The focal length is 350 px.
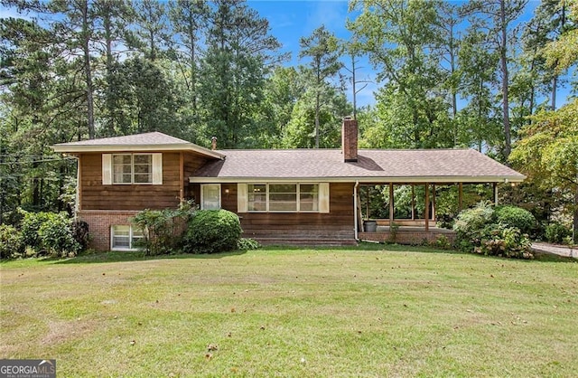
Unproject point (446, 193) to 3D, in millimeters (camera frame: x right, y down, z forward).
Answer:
(9077, 234, 20328)

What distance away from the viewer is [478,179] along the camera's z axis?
42.6 ft

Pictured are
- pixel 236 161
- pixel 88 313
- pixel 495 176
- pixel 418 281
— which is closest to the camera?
pixel 88 313

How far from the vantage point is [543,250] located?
13289 mm

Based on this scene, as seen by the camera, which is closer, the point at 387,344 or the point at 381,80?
the point at 387,344

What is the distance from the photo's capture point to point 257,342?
14.2 ft

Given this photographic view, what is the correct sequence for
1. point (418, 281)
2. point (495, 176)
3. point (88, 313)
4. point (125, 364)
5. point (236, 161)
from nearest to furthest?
1. point (125, 364)
2. point (88, 313)
3. point (418, 281)
4. point (495, 176)
5. point (236, 161)

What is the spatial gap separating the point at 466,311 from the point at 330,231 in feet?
27.2

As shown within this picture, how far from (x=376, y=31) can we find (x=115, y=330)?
2396 centimetres

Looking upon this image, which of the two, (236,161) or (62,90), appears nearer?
(236,161)

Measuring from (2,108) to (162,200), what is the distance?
851 inches

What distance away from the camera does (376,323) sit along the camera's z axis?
498 cm

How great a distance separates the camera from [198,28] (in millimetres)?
26875

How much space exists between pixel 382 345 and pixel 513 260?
8.19 metres

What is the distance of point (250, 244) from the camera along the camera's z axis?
486 inches

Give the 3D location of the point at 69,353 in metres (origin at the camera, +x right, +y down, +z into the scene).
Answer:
(-2.50, 1.87, 4.04)

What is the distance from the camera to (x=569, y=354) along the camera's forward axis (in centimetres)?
419

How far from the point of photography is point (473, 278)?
25.7ft

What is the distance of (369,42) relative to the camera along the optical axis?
23500mm

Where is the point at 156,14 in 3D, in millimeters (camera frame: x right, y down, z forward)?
(-9975, -13107, 26609)

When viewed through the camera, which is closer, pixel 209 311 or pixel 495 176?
pixel 209 311

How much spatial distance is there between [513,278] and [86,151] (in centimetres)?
1395

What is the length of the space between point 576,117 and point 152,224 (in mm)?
14308
